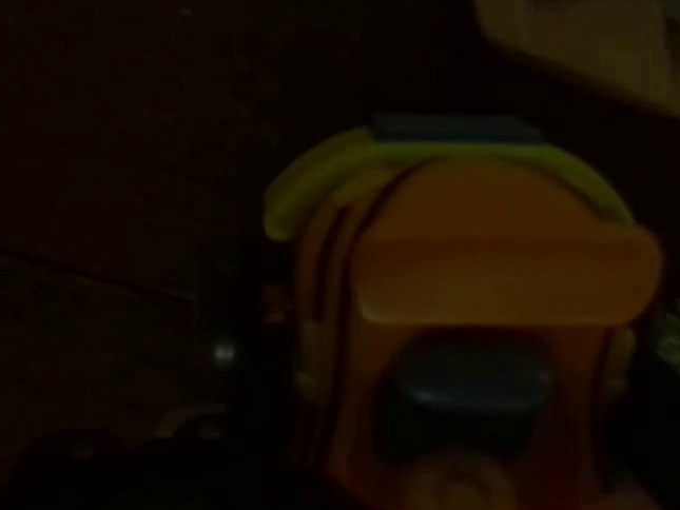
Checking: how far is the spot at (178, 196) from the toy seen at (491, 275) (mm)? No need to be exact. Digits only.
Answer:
91
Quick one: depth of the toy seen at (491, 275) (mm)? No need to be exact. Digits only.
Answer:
131
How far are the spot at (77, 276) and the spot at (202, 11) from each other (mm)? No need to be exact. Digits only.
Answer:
73
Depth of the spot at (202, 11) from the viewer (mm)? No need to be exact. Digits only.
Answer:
184
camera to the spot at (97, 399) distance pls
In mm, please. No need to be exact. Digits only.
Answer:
199
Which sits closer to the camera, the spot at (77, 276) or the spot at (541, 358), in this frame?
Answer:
spot at (541, 358)
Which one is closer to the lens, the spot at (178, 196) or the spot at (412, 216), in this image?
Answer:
spot at (412, 216)
